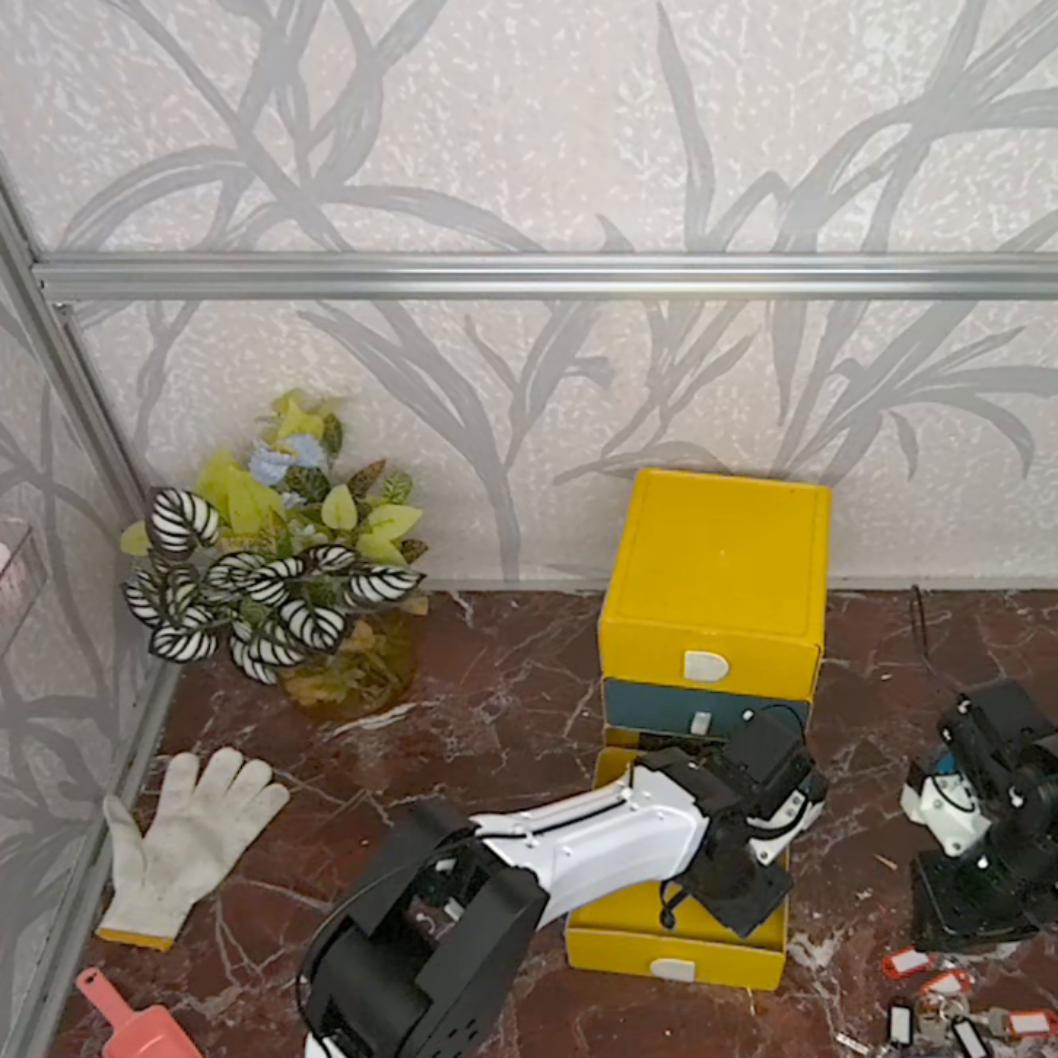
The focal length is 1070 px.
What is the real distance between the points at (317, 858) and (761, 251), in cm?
69.3
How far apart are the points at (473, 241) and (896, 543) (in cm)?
57.5
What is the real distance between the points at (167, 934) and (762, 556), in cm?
62.4
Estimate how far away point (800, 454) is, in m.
1.145
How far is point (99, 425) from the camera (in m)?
1.057
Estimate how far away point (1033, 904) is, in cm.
71.7
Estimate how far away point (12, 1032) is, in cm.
95.3
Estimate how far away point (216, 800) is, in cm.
104.6
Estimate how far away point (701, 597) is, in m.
0.915
